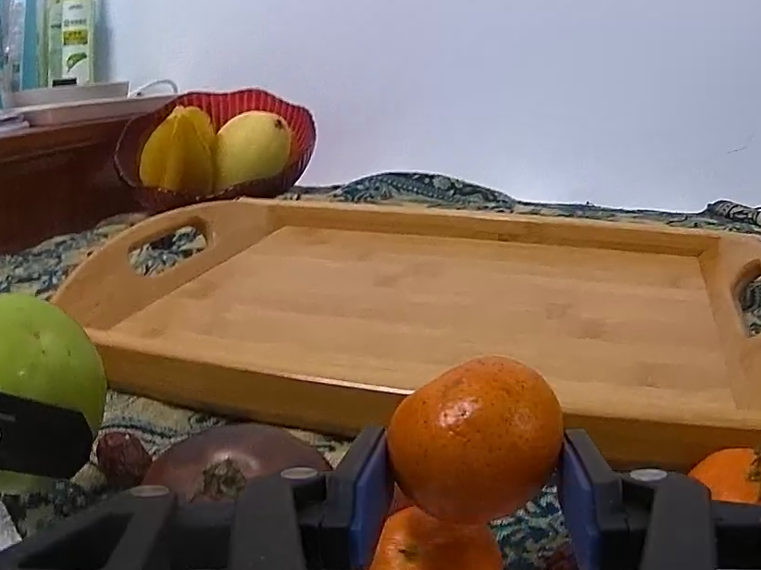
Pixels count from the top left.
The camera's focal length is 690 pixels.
Ignore everything else; how wide is the speckled orange at x=475, y=439?
Answer:
3.6 cm
Which is nearer in depth, the green fruit at x=7, y=342 or the red bowl?
Answer:
the green fruit
